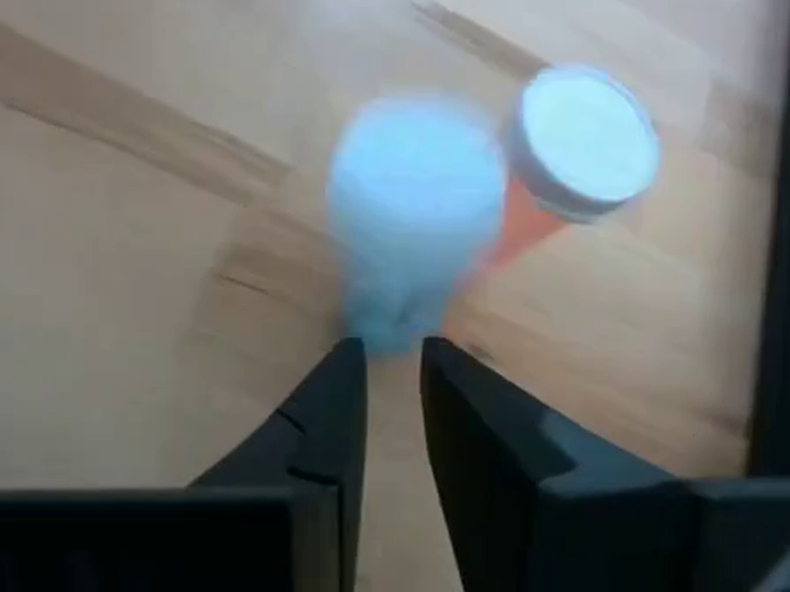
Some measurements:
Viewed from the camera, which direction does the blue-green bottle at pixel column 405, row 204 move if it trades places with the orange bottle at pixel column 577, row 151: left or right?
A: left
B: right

B

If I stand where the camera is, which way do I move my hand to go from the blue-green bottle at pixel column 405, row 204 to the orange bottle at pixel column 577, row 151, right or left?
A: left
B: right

B

